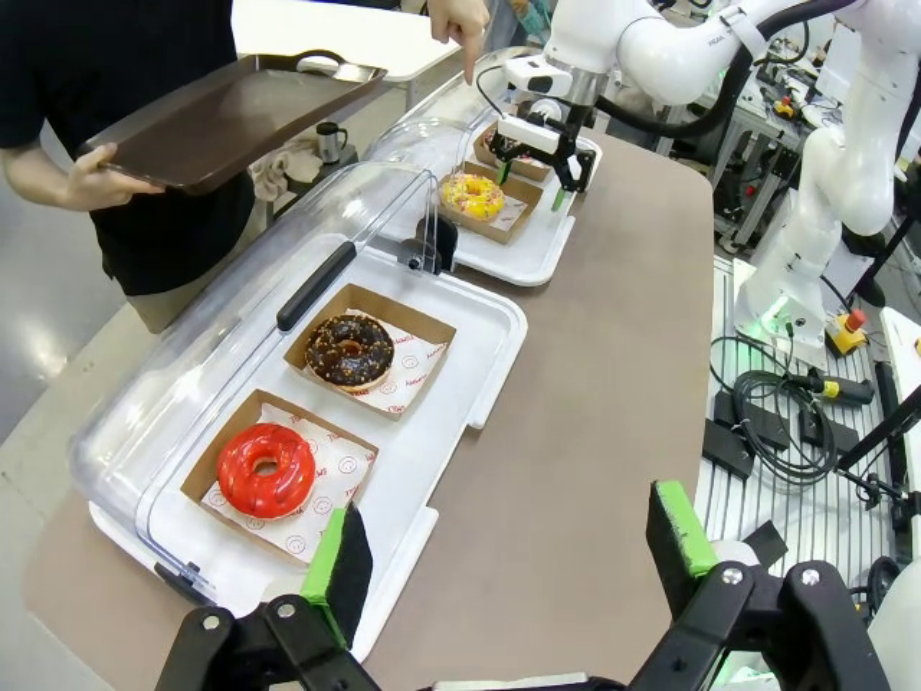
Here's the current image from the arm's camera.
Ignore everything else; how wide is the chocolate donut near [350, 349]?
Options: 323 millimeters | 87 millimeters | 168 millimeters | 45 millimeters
87 millimeters
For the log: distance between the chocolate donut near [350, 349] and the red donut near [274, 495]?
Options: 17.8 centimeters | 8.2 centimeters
17.8 centimeters
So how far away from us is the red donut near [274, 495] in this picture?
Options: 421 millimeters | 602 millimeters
421 millimeters
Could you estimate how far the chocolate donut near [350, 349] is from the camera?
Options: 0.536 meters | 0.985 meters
0.536 meters
